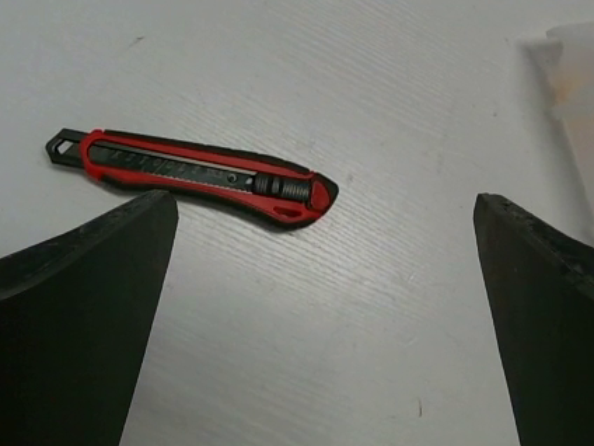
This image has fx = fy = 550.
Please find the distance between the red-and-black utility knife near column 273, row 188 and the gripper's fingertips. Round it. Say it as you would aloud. Seventeen centimetres
